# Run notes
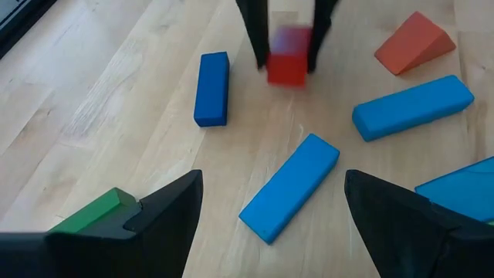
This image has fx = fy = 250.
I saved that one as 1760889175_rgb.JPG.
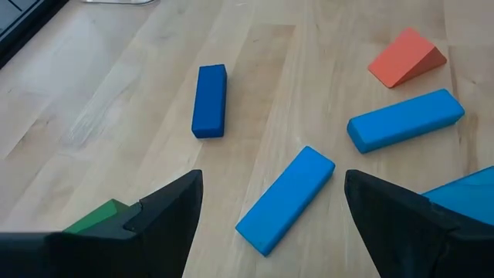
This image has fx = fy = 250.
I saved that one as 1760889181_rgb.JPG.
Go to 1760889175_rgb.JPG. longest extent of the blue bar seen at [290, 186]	75 mm
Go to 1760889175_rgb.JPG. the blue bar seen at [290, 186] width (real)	26 mm
